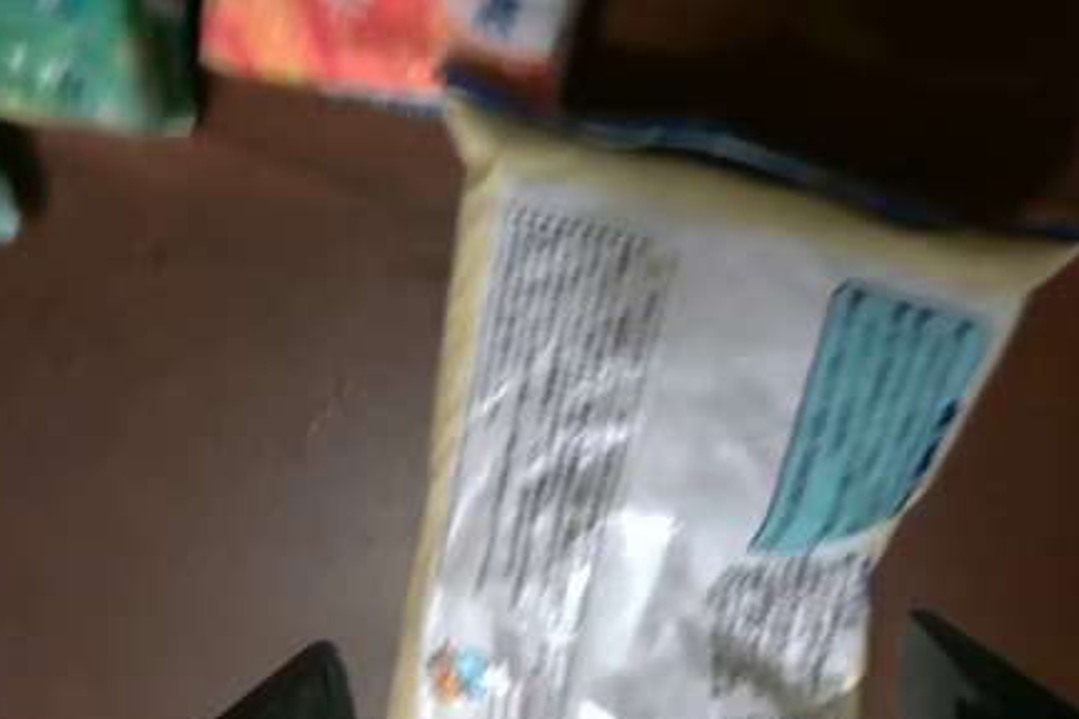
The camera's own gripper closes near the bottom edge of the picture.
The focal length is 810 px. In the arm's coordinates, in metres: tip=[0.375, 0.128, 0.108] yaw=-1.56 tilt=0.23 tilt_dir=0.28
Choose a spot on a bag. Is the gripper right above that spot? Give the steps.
Bag: at (680, 458)
Where the gripper would land: (623, 497)
Error right in the picture ≈ 0.011 m
Error up in the picture ≈ 0.010 m
Picture right, in the arm's axes = (cos(yaw), sin(yaw)) = (cos(-1.56), sin(-1.56)) = (0.011, -1.000)
Picture up, in the arm's axes = (-sin(yaw), cos(yaw)) = (1.000, 0.011)
Move = error right × picture right + error up × picture up = 0.011 × (0.011, -1.000) + 0.010 × (1.000, 0.011) = (0.010, -0.011) m
Goal = tip + move = (0.375, 0.128) + (0.010, -0.011) = (0.385, 0.117) m
Distance to move = √(0.010² + (-0.011)²) = 0.015 m
Lined up (within 0.02 m)? 0.015 < 0.02, so yes
